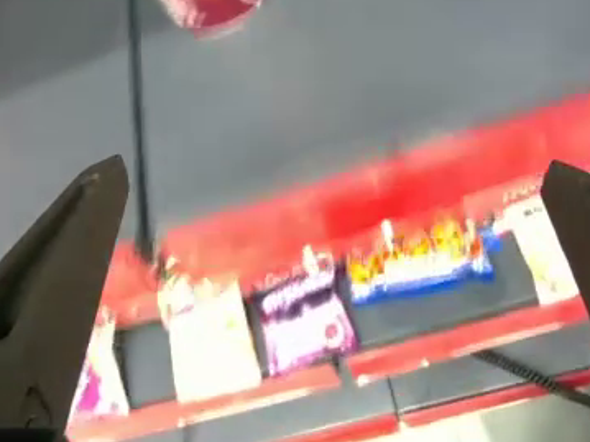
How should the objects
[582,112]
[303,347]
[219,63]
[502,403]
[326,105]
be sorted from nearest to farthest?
[582,112] → [326,105] → [219,63] → [303,347] → [502,403]

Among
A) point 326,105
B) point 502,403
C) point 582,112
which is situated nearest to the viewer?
point 582,112

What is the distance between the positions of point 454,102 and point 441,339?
42.2 cm

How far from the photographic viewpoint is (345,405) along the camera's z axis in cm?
100.4

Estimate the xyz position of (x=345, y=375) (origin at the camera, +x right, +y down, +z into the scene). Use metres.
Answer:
(0.062, 0.184, 0.646)

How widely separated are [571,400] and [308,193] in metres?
0.914

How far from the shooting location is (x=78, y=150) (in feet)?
1.043

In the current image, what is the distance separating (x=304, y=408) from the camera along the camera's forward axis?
102.2 centimetres

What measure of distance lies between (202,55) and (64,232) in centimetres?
24.2

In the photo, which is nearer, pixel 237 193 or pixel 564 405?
pixel 237 193

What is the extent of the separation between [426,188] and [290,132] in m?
0.073

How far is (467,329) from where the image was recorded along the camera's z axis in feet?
1.988

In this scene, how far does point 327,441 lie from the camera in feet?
3.352

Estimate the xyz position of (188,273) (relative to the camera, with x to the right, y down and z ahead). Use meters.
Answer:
(-0.057, 0.028, 0.290)

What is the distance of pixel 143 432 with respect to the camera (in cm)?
71.0

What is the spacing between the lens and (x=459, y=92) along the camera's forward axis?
0.816 feet

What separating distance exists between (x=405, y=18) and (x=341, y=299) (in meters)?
0.417

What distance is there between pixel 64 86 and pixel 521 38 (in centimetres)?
27.4

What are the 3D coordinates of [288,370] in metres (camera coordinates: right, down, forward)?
(-0.007, 0.177, 0.642)

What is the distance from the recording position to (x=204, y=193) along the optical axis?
0.273 metres

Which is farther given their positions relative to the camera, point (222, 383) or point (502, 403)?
point (502, 403)

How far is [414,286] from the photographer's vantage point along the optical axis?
0.612 metres
